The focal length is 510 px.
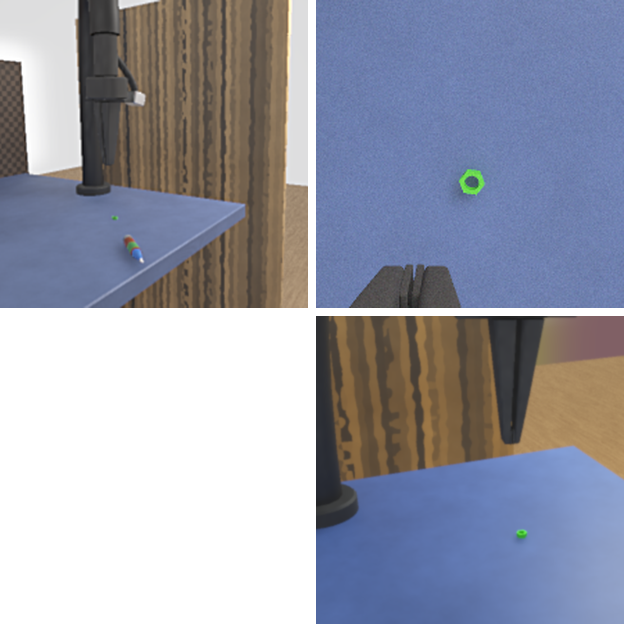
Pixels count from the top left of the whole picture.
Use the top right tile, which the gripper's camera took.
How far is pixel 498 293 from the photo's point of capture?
23.6cm

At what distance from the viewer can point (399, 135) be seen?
0.223 metres

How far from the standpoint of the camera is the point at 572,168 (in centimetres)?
22.4

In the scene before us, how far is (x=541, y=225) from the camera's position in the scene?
0.229 m

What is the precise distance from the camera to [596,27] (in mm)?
213

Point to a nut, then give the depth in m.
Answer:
[472, 189], 0.223 m
